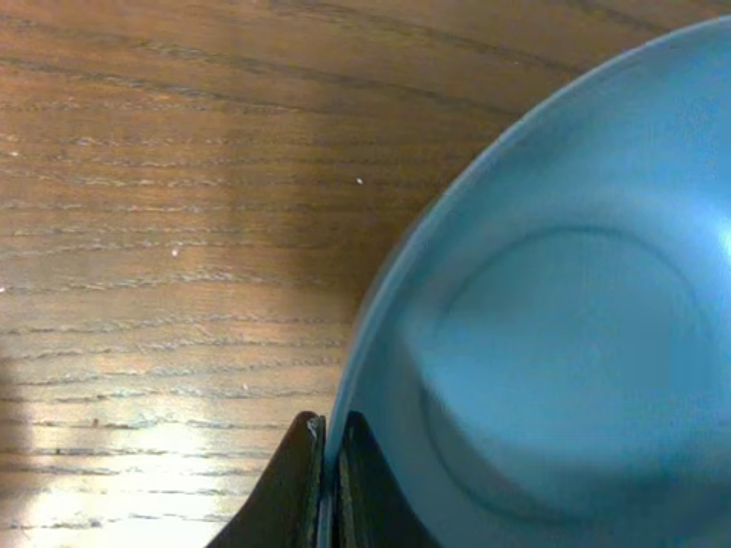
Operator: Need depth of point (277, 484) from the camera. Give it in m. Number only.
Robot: 0.068
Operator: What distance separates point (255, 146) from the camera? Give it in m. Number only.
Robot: 0.135
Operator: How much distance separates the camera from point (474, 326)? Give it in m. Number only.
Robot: 0.135
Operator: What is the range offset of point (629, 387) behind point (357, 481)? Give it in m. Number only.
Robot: 0.082
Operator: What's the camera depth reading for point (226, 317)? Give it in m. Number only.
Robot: 0.138
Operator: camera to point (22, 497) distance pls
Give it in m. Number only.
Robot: 0.132
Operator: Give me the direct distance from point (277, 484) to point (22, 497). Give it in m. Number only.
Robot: 0.112
